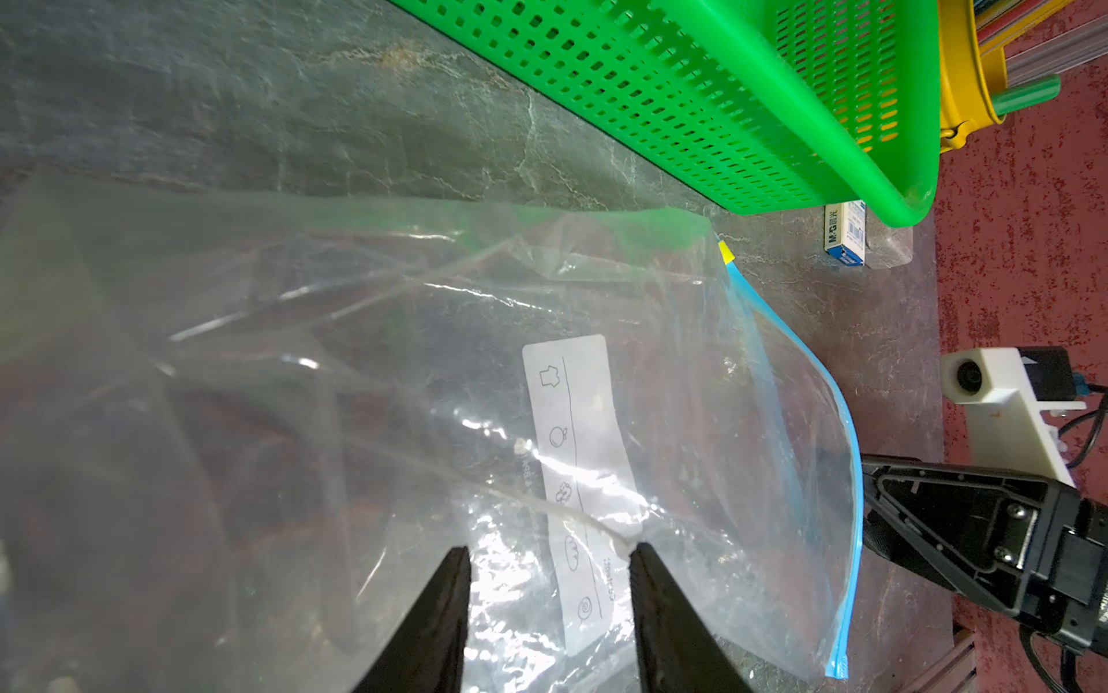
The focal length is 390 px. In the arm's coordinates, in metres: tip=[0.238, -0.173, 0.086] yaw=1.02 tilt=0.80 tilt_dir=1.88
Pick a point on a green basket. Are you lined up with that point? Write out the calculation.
Green basket: at (779, 102)
Where the gripper would land if it went straight down: (446, 494)
Error right in the image ≈ 0.082 m
Error up in the image ≈ 0.132 m
Image right, in the arm's axes = (cos(yaw), sin(yaw)) = (cos(1.02), sin(1.02)) = (0.523, 0.852)
Image up, in the arm's axes = (-sin(yaw), cos(yaw)) = (-0.852, 0.523)
Move = error right × image right + error up × image up = 0.082 × (0.523, 0.852) + 0.132 × (-0.852, 0.523) = (-0.070, 0.139) m
New position = tip + move = (0.238, -0.173) + (-0.070, 0.139) = (0.168, -0.034) m
Length of the move = √((-0.070)² + 0.139²) = 0.156 m
Lined up (within 0.02 m)? 0.156 ≥ 0.02, so no
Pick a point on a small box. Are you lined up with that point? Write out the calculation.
Small box: at (844, 218)
Where the gripper would land if it went straight down: (446, 494)
Error right in the image ≈ 0.357 m
Error up in the image ≈ 0.183 m
Image right, in the arm's axes = (cos(yaw), sin(yaw)) = (cos(1.02), sin(1.02)) = (0.523, 0.852)
Image up, in the arm's axes = (-sin(yaw), cos(yaw)) = (-0.852, 0.523)
Move = error right × image right + error up × image up = 0.357 × (0.523, 0.852) + 0.183 × (-0.852, 0.523) = (0.031, 0.400) m
New position = tip + move = (0.238, -0.173) + (0.031, 0.400) = (0.269, 0.227) m
Length of the move = √(0.031² + 0.400²) = 0.401 m
Lined up (within 0.02 m)? 0.401 ≥ 0.02, so no
